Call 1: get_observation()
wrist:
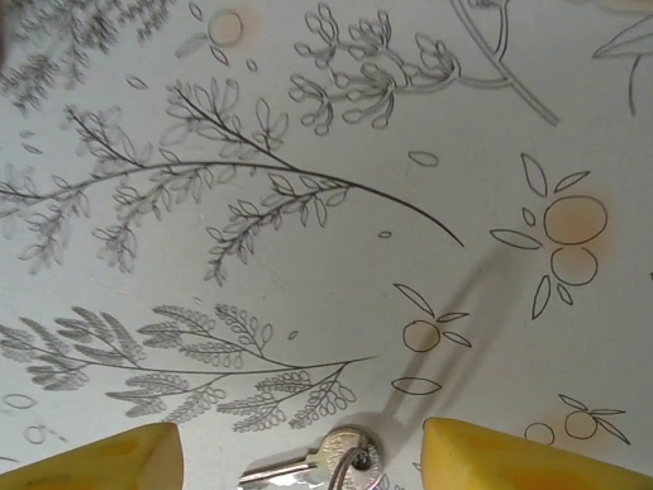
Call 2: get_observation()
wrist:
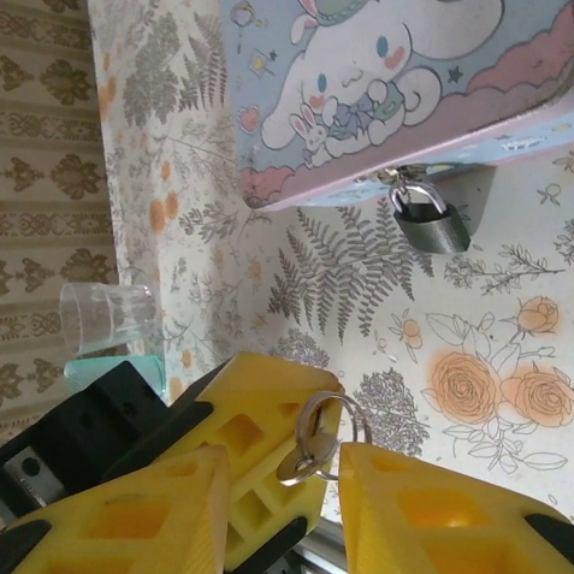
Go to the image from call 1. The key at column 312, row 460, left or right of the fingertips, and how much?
Right: 0.3 cm
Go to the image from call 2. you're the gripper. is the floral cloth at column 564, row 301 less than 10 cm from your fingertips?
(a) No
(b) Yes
a
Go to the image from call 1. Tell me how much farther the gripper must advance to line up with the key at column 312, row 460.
2.3 cm
